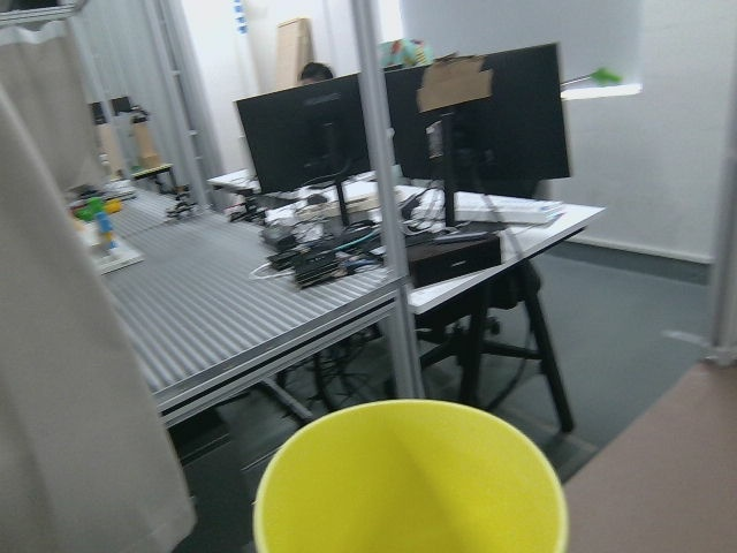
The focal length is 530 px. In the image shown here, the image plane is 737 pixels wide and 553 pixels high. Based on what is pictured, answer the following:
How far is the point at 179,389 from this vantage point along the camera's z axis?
868mm

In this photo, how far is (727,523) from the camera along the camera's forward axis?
1.608ft

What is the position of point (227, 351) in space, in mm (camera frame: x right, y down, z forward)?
(-246, 128, 934)

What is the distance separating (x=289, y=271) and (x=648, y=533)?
0.865 meters

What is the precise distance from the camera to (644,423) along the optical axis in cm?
64.2

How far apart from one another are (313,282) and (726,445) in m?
0.761

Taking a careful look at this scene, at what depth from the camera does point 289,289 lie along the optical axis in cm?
110.3

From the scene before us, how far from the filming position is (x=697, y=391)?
2.264 feet

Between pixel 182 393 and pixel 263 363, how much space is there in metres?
0.144

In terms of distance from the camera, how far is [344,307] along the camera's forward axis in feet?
3.329

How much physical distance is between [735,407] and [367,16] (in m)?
0.744

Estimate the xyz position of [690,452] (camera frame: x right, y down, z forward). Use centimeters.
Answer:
(35.0, 18.9, 57.9)

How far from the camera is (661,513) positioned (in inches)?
20.23

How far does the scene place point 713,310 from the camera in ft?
2.356

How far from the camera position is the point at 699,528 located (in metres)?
0.492

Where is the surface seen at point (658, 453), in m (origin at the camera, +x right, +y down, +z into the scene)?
(0.320, 0.193, 0.589)

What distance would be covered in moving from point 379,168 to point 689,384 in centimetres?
58.6
